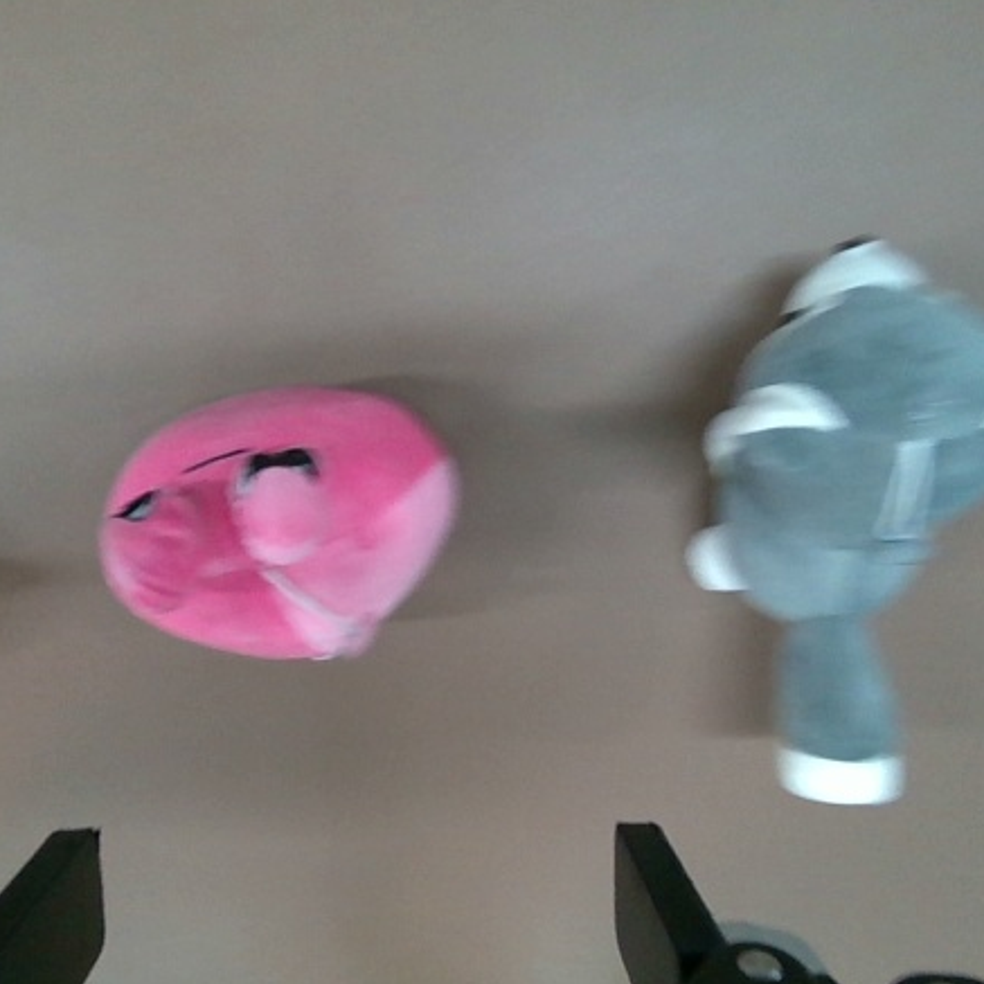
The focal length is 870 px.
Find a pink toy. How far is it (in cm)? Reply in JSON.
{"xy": [284, 514], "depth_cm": 37.0}
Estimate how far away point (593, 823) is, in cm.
59.2
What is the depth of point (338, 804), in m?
0.612
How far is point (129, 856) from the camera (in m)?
0.646
